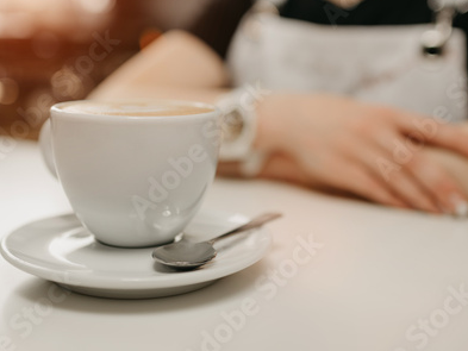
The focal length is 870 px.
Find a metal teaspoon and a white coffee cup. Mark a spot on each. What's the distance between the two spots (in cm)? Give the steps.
Metal teaspoon: pixel (201, 249), depth: about 47.7 cm
White coffee cup: pixel (133, 164), depth: about 47.8 cm
Difference across the image: about 5.9 cm
Depth difference = 47.8 - 47.7 = 0.1 cm
Straight-line distance = sqrt(difference across the image^2 + depth difference^2) = sqrt(5.9^2 + 0.1^2) = 5.9 cm
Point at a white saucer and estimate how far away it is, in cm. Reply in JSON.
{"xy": [126, 267], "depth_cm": 46.9}
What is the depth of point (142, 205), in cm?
48.7
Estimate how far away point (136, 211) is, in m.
0.487
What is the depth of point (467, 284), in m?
0.496
